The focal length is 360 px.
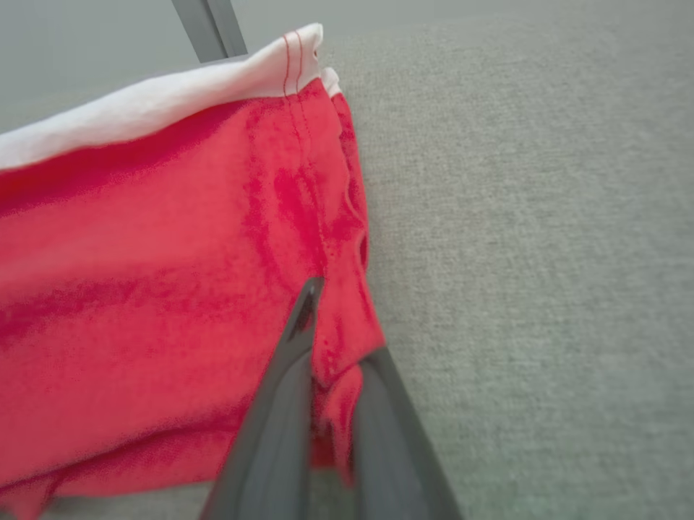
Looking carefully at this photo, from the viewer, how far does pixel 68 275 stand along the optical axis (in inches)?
4.28

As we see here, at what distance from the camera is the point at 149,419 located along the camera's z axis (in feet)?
0.28

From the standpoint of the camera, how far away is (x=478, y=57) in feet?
0.57

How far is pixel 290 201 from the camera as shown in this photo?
11.8 cm

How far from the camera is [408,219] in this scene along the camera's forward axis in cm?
11.8

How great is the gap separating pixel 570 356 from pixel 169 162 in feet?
0.49

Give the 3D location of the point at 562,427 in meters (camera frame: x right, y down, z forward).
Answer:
(0.048, 0.037, 0.082)

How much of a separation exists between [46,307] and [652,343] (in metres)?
0.17

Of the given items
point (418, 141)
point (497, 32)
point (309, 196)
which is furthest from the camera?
point (497, 32)

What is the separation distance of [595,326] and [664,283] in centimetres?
2.5

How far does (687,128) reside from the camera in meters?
0.13

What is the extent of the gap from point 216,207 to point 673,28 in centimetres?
23.2

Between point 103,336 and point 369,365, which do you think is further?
point 103,336

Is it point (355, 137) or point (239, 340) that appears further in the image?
point (355, 137)

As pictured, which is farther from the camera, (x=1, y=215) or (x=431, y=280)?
(x=1, y=215)

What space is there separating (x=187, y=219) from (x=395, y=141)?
84 mm

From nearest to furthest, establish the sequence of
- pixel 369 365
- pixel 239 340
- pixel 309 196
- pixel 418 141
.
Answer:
pixel 369 365, pixel 239 340, pixel 309 196, pixel 418 141

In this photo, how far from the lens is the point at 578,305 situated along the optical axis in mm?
97

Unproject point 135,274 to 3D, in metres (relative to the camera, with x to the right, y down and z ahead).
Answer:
(-0.067, 0.005, 0.108)

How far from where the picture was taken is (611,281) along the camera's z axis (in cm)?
10.0

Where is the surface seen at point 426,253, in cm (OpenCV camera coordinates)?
(2.4, -0.2, 11.0)

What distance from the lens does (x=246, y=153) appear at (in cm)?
13.3

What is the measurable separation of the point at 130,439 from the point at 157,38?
1.865ft
